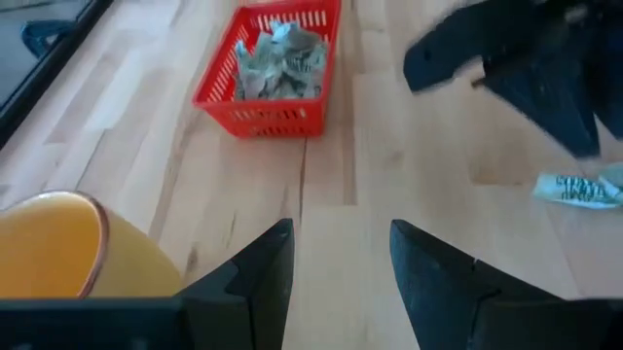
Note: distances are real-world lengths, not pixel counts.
Going straight from point (466, 260) to point (280, 169) covers 8 in.
The nearer to the camera, of point (540, 180) and point (280, 169), is point (540, 180).
The depth of point (466, 260) is 3 in.
From the viewpoint of this photo, point (219, 63) is 12 in away.
The direct distance between point (359, 310) and point (540, 180) works out to 6 in.
The range from the camera to point (202, 238) is 10 in.
